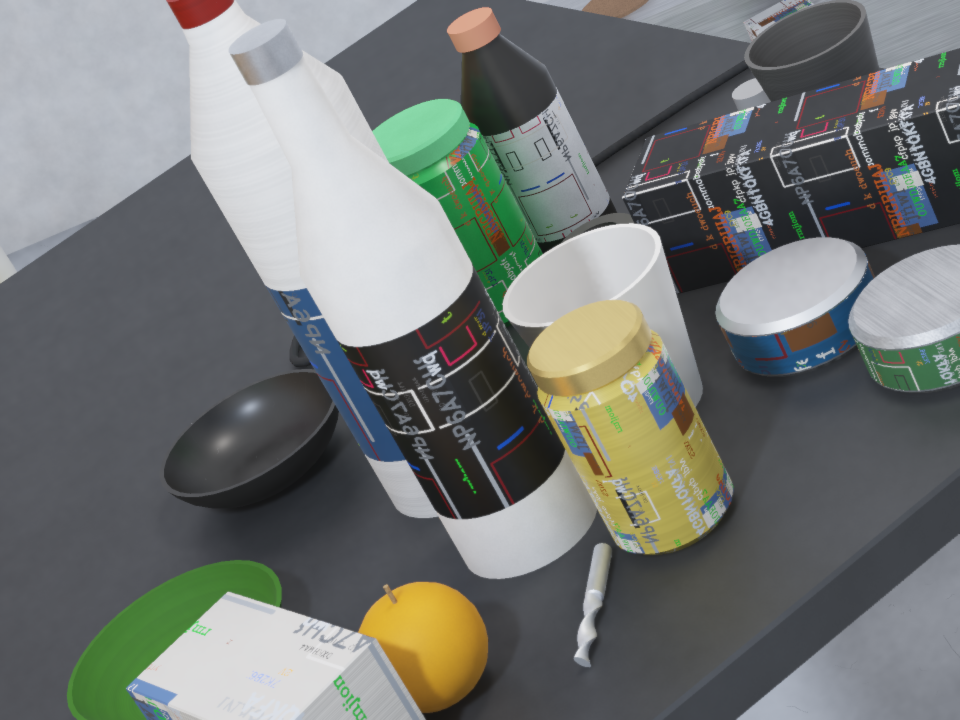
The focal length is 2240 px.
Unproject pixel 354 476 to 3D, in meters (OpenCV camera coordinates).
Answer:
(-0.073, 0.067, 1.292)

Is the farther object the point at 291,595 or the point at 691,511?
the point at 291,595

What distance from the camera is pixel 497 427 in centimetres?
109.2

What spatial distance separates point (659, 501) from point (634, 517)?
16 mm

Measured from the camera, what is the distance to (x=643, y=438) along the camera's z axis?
1049 millimetres

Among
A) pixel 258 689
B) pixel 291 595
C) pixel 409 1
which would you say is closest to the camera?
pixel 258 689

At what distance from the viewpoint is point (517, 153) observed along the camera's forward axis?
4.475 feet

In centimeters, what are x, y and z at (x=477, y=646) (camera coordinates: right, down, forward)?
(-0.1, 13.4, 104.6)

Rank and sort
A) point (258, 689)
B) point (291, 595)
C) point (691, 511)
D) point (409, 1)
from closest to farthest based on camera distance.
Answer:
point (258, 689)
point (691, 511)
point (291, 595)
point (409, 1)

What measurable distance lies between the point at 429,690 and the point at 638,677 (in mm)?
98

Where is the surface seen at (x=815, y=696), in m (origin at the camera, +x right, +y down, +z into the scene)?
(0.345, 0.346, 2.301)

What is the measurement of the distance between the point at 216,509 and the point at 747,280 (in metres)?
0.35

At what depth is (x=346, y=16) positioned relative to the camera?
423.2 centimetres

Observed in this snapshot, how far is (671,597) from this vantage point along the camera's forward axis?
105.7 cm

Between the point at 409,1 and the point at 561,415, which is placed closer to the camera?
the point at 561,415

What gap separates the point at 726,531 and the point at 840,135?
0.25 m

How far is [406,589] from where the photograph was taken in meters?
1.06

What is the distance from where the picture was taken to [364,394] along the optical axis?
117.6 centimetres

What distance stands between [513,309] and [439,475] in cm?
12.0

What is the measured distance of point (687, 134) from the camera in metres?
1.30

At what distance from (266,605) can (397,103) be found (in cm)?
76.5

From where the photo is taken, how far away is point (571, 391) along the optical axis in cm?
104.1

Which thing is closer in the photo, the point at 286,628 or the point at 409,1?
the point at 286,628
